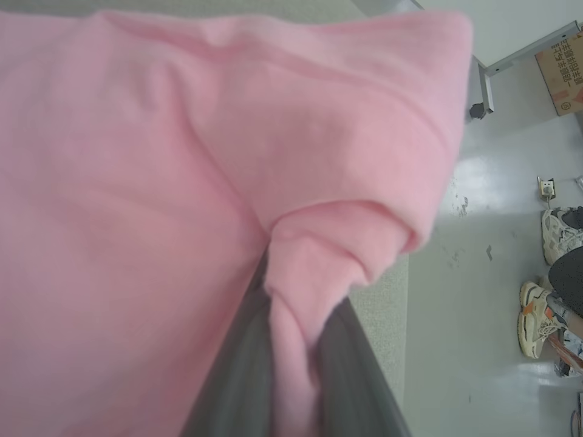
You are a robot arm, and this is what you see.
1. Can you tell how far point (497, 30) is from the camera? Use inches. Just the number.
37.7
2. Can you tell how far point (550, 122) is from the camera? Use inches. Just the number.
60.3
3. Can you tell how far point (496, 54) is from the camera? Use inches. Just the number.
41.3
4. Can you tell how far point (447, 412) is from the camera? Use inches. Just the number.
30.6
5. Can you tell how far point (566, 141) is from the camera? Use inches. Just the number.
63.9
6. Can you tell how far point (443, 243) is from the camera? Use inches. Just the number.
34.4
